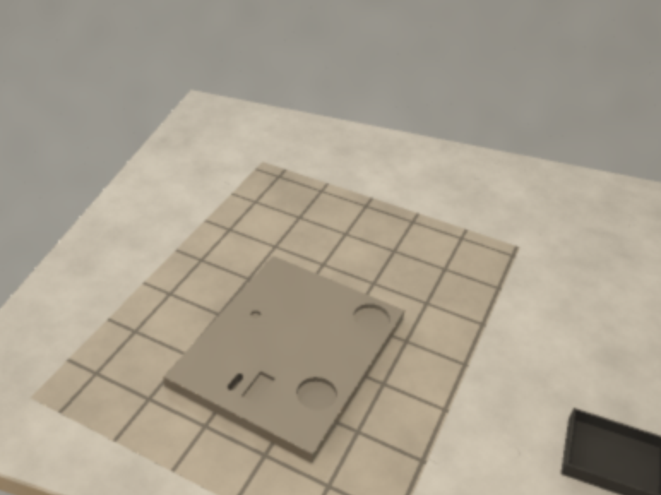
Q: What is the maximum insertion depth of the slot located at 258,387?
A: Approximately 0.5 centimeters
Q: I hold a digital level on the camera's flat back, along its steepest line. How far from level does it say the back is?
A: Approximately 49 deg
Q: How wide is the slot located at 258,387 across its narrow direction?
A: Approximately 1.6 centimeters
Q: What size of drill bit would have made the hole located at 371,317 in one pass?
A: Approximately 3.6 centimeters
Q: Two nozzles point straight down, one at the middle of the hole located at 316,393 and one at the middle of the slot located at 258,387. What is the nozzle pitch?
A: Approximately 5.2 centimeters
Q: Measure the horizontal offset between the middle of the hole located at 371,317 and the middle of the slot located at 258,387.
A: Approximately 14.0 centimeters
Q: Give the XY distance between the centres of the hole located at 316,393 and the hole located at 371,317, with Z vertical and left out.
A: Approximately 11.0 centimeters
